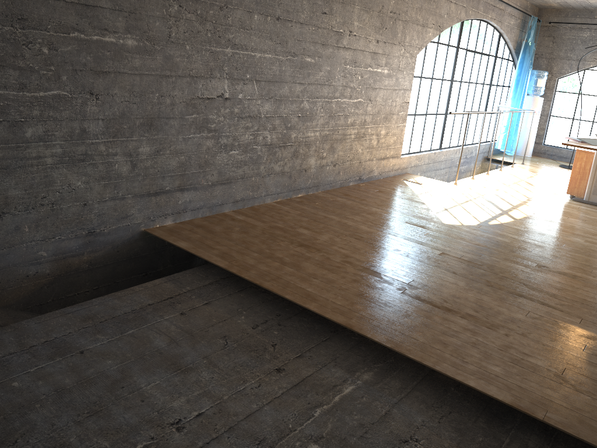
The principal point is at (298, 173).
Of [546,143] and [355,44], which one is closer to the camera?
[355,44]

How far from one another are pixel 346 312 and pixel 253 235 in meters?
1.10

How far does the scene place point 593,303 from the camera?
299 cm

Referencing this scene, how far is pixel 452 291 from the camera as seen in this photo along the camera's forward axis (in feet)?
9.61

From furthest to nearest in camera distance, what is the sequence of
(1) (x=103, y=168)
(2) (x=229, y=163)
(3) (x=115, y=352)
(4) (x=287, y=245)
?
(2) (x=229, y=163), (4) (x=287, y=245), (1) (x=103, y=168), (3) (x=115, y=352)

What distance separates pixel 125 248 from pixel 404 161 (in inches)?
147

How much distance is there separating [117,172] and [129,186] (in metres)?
0.13

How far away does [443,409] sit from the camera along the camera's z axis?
2006mm

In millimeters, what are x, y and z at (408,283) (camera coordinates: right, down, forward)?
(638, 630, 2970)

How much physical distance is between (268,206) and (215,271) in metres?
1.22

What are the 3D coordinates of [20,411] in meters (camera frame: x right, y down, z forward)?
(-0.94, 0.80, 1.74)

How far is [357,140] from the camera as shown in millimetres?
5162

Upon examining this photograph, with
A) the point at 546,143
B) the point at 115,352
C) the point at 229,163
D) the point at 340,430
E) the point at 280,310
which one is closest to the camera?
the point at 340,430

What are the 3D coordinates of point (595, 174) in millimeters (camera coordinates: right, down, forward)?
(3234, 2, 5603)

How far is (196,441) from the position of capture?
1.69 metres

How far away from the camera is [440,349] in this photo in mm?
2292

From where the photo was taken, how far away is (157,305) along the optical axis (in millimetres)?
2547

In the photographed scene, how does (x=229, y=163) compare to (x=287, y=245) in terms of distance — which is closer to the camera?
(x=287, y=245)

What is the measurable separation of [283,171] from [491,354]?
2.41 meters

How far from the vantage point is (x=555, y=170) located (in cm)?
777

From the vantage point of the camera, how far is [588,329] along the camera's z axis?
8.69 ft

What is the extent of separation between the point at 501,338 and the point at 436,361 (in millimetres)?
462

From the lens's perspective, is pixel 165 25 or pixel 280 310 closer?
pixel 280 310
